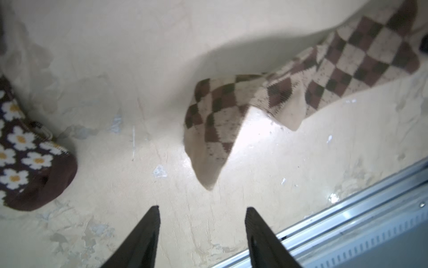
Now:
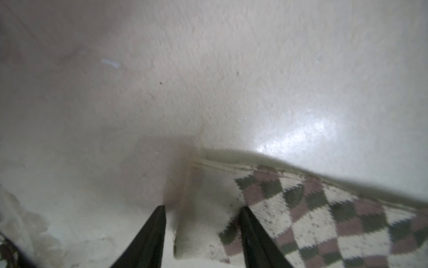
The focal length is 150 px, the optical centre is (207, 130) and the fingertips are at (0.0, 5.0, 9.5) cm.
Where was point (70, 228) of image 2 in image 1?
[72, 65]
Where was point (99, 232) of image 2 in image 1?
[99, 68]
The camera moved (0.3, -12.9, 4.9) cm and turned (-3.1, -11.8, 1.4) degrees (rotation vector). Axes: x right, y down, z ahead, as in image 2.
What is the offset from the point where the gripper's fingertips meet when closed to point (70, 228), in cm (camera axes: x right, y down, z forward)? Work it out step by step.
Match in image 1: (72, 65)
Lens distortion: small
Without the rotation = (72, 65) rotated by (3.1, 11.8, -1.4) degrees = (116, 68)
Shift in y = 68 - 228 = -160 px
Pixels from centre = 68 - 130 = -62 px
Depth = (focal length × move down - pixels from centre × move ahead) / shift = (150 × (-12.9) - (-62) × 4.9) / (-160) = (-1935 - (-303.8)) / (-160) = -1631.2 / (-160) = 10.2 cm
Right of the camera ≈ -9.3 cm
Down from the camera ≈ 6.3 cm
Offset = (right, down, depth) - fingertips = (-9.3, 6.3, 10.2) - (0.0, 5.0, 9.5) = (-9.3, 1.3, 0.7) cm
Between the fingers? no
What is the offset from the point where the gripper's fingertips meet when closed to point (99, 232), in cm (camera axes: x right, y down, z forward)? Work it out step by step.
Match in image 1: (99, 68)
Lens distortion: small
Without the rotation = (99, 68) rotated by (3.1, 11.8, -1.4) degrees = (137, 68)
Shift in y = 68 - 232 = -164 px
Pixels from centre = 68 - 130 = -62 px
Depth = (focal length × move down - pixels from centre × move ahead) / shift = (150 × (-12.9) - (-62) × 4.9) / (-164) = (-1935 - (-303.8)) / (-164) = -1631.2 / (-164) = 9.9 cm
Right of the camera ≈ -7.1 cm
Down from the camera ≈ 6.3 cm
Offset = (right, down, depth) - fingertips = (-7.1, 6.3, 9.9) - (0.0, 5.0, 9.5) = (-7.1, 1.3, 0.4) cm
Between the fingers? no
